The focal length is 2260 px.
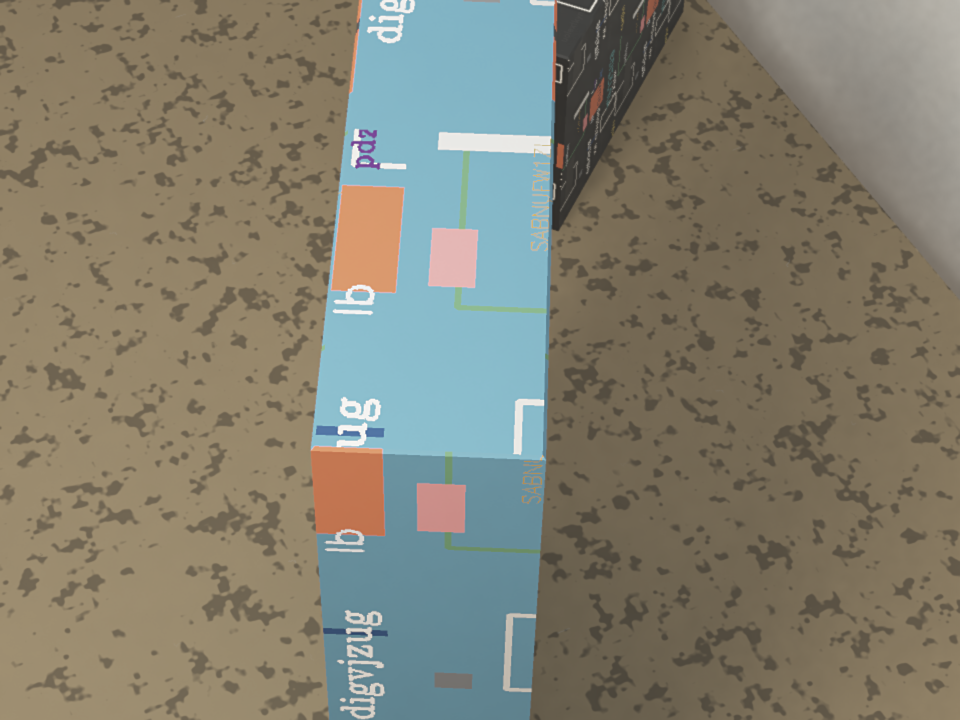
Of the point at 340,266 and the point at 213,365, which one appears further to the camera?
the point at 213,365

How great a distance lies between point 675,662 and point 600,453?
10.1 cm

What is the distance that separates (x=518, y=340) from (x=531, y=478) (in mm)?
35

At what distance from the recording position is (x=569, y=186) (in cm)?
97.6

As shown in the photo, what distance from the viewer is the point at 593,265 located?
973mm

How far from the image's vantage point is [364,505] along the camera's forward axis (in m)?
0.524

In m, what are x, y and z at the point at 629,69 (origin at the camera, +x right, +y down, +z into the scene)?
(0.067, -0.130, 1.010)

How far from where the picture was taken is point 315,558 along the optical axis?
87.3cm

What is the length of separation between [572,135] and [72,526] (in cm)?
26.3

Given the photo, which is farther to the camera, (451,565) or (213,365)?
(213,365)

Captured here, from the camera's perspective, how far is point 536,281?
54.2 cm

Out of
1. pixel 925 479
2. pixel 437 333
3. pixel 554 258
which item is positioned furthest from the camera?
pixel 554 258

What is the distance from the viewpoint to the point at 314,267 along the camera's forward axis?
0.970 metres

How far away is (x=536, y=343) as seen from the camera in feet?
1.736

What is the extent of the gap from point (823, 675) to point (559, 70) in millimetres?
263

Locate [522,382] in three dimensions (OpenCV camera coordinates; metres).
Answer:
(0.010, 0.005, 0.522)

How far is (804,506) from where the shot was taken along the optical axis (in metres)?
0.893

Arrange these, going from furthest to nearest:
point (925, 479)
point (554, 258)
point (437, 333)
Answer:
point (554, 258) → point (925, 479) → point (437, 333)

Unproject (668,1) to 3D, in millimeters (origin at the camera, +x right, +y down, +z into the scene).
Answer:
(87, -165, 1039)

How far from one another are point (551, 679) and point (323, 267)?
22.5 cm

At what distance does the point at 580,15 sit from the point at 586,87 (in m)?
0.037

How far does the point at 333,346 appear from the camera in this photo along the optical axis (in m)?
0.528
